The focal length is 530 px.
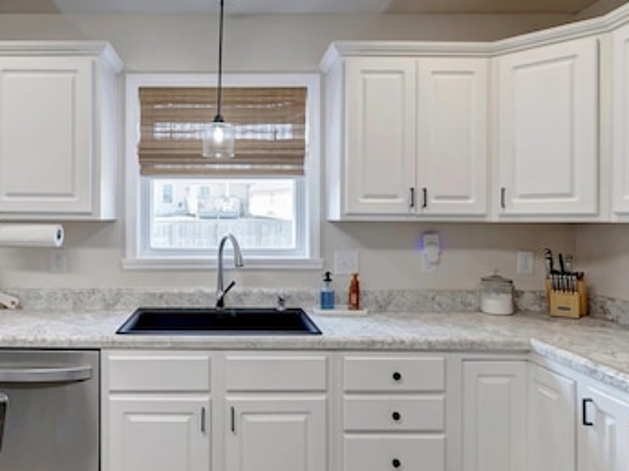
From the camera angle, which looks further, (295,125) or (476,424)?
(295,125)

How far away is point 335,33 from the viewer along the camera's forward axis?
2.82 metres

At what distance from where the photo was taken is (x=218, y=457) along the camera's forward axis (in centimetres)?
209

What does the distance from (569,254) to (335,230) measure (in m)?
1.20

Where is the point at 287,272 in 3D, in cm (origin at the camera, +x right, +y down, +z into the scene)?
(-16, 20, 282)

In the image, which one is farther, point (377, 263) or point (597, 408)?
point (377, 263)

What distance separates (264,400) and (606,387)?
115 centimetres

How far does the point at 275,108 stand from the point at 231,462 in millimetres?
1734

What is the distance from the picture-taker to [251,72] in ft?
9.06

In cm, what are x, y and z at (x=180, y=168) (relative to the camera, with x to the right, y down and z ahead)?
(-73, -36, 273)

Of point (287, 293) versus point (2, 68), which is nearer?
point (2, 68)

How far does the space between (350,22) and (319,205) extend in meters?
0.98

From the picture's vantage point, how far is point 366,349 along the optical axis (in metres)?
2.21

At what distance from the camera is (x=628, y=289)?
8.73ft

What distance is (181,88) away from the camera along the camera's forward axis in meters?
2.71

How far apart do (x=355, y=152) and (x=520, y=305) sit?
3.98 ft

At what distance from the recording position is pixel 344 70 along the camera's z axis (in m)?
2.49

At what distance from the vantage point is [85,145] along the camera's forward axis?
2.27 m

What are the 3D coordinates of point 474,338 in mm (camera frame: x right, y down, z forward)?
(611, 409, 2287)

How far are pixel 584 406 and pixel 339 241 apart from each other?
1.28 m

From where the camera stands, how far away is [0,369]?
1.88 m
